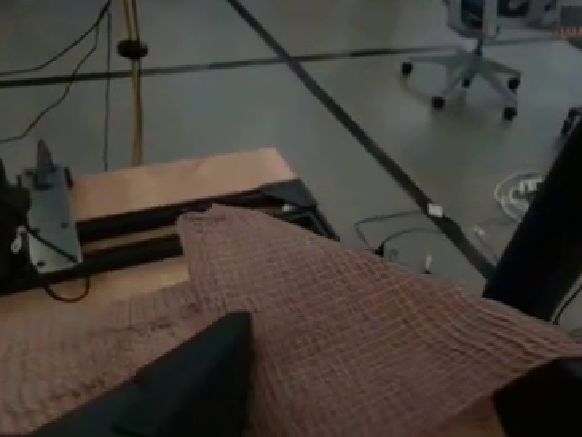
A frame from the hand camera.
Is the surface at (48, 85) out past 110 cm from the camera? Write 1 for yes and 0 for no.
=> 1
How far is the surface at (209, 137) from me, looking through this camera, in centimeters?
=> 225.1 cm
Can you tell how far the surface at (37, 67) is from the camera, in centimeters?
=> 256.9 cm
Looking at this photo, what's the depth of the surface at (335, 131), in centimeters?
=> 239.7 cm
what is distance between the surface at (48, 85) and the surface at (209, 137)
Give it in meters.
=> 0.841 m
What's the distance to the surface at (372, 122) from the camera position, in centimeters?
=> 248.3 cm
